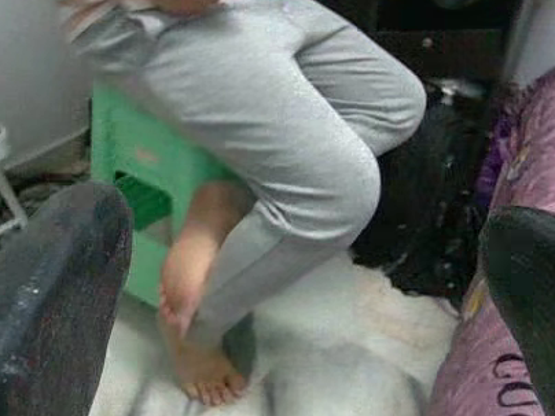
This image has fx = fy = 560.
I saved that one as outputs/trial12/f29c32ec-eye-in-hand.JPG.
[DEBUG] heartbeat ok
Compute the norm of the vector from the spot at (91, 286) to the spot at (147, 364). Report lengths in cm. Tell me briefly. That's roughly 102.3 cm.
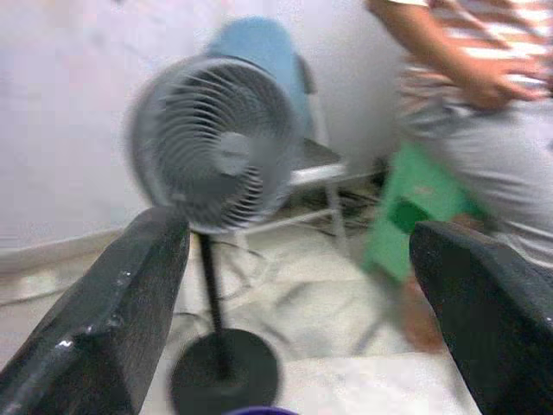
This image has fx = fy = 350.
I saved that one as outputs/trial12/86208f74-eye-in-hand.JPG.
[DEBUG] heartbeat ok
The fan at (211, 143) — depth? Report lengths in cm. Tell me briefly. That's 51.0 cm.
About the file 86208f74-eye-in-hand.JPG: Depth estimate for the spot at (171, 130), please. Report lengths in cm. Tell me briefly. 47.2 cm, roughly.
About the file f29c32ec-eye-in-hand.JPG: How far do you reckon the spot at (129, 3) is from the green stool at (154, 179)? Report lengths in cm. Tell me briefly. Straight line: 30.0 cm.
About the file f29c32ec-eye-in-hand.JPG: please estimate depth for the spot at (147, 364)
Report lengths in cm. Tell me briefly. 104.3 cm, roughly.
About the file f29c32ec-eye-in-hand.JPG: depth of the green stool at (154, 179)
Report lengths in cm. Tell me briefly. The depth is 90.9 cm.
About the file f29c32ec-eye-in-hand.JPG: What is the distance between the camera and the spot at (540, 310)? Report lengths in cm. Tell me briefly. Looks like 8.6 cm.
